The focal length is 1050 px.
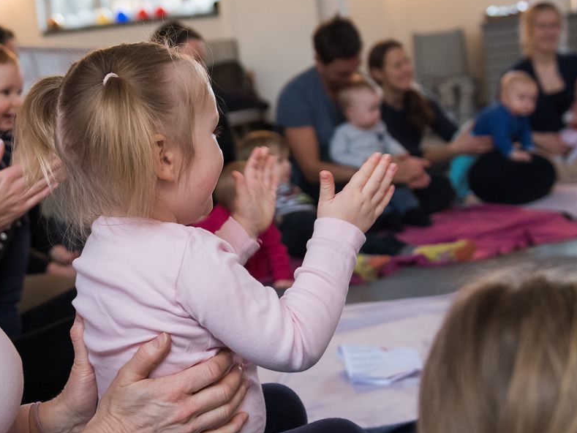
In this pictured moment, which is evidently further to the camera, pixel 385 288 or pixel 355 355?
pixel 385 288

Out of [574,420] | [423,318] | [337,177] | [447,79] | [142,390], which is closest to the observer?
[574,420]

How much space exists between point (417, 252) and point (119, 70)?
2.96 metres

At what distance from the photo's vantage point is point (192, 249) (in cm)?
135

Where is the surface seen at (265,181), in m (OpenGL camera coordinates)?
(-0.04, 0.06, -1.73)

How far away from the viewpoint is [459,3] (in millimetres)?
12400

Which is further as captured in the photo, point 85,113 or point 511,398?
point 85,113

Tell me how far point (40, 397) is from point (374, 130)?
3.08m

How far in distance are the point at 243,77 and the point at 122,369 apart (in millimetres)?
6383

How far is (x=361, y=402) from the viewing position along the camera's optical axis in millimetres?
2488

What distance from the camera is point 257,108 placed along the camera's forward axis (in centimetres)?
738

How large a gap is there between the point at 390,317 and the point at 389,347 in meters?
0.40

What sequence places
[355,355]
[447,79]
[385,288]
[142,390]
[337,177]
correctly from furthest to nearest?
[447,79], [337,177], [385,288], [355,355], [142,390]

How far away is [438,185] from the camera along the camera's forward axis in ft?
17.5

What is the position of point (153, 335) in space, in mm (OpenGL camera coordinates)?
(-180, -158, -1380)

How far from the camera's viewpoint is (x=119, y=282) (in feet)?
4.52

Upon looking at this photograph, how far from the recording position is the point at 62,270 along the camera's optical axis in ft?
10.9

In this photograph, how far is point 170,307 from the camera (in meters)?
1.36

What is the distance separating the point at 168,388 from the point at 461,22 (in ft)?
38.1

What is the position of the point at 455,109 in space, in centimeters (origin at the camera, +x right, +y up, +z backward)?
(181, 116, -1155)

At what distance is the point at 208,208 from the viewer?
60.4 inches

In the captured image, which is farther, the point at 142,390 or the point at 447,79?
the point at 447,79

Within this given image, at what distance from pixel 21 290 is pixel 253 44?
187 inches
